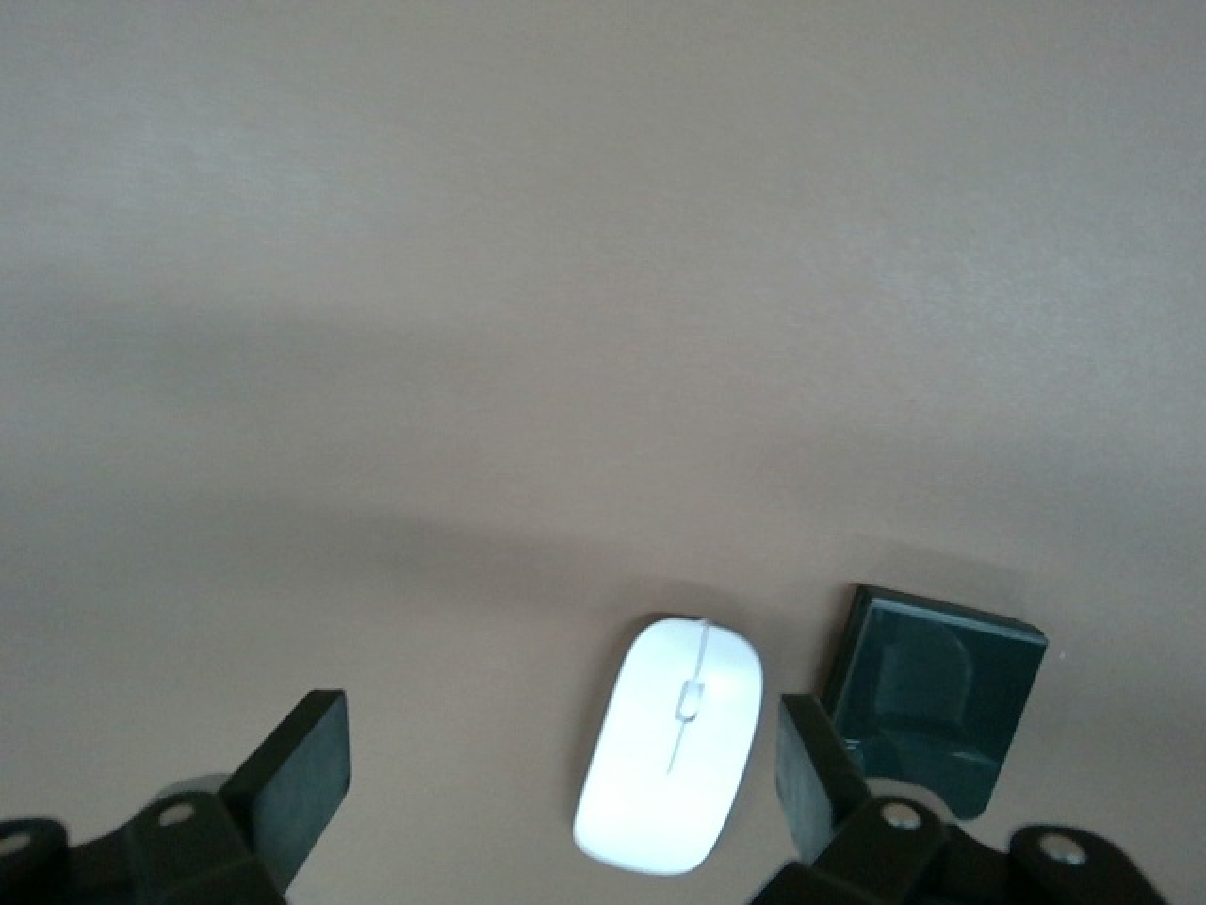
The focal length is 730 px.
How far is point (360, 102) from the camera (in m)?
0.260
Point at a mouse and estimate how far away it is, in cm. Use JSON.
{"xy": [681, 721], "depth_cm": 27.8}
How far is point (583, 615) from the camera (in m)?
0.293
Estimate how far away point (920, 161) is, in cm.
26.0
